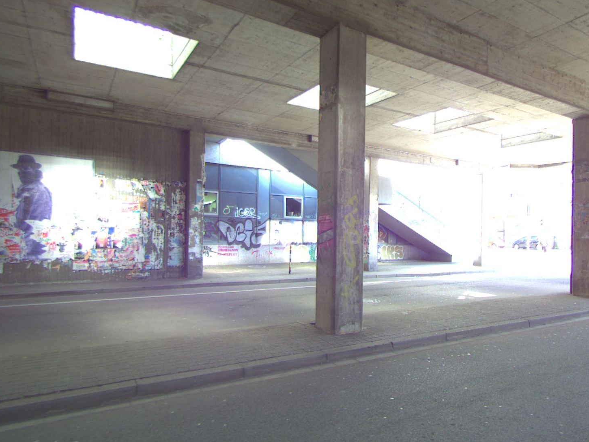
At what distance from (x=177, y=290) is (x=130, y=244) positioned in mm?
2751

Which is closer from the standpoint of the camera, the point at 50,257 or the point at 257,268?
the point at 50,257

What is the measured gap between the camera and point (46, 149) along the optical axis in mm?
11026

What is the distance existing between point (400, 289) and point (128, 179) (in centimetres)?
831

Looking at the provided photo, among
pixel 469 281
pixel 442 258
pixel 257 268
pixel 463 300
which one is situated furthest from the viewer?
pixel 442 258

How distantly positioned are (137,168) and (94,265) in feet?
9.59

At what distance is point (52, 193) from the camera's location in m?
11.1

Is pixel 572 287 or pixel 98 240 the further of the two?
pixel 98 240

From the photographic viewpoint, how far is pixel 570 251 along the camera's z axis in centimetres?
904

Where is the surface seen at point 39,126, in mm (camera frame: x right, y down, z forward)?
(-6702, -2373, 10987)

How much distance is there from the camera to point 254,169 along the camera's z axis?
17554 millimetres

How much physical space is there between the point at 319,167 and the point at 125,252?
27.4 feet

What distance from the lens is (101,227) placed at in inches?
458

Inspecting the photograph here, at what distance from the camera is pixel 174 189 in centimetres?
1260

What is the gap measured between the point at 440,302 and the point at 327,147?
13.0 ft

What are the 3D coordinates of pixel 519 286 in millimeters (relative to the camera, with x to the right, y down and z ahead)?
(6244, 1750, 10736)

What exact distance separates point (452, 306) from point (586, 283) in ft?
13.5

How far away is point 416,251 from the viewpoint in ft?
73.0

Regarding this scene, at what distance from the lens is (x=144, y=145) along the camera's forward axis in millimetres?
12217

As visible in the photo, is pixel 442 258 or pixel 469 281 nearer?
pixel 469 281

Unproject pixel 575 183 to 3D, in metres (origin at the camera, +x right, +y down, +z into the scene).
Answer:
(6.59, -0.85, 9.04)

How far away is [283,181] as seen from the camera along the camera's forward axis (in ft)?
59.8

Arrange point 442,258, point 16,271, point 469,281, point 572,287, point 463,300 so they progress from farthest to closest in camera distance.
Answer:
point 442,258
point 469,281
point 16,271
point 572,287
point 463,300
